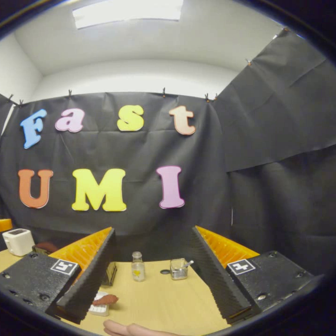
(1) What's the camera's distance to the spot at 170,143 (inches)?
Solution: Looks like 42.0 in.
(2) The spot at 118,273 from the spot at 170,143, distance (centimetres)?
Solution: 100.6 cm or so.
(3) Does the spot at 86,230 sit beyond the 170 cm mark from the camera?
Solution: no
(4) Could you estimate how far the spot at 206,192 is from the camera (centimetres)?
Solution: Looks like 105.1 cm.
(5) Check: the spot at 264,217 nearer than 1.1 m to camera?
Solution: yes
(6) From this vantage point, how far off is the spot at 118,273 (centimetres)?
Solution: It's about 57.8 cm away.
